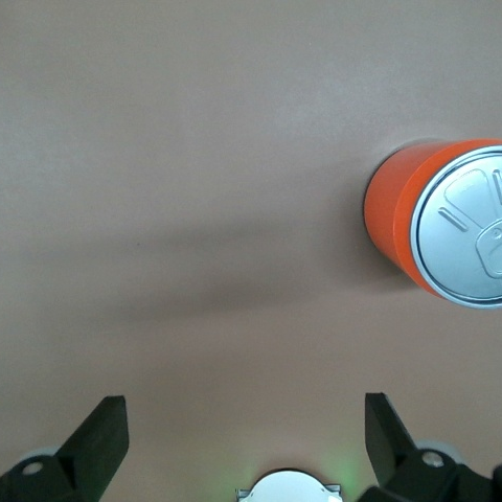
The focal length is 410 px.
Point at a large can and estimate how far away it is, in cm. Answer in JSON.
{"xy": [476, 217], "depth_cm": 39.9}
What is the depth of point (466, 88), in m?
0.554
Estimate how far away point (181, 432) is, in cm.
70.5
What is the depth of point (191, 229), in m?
0.617
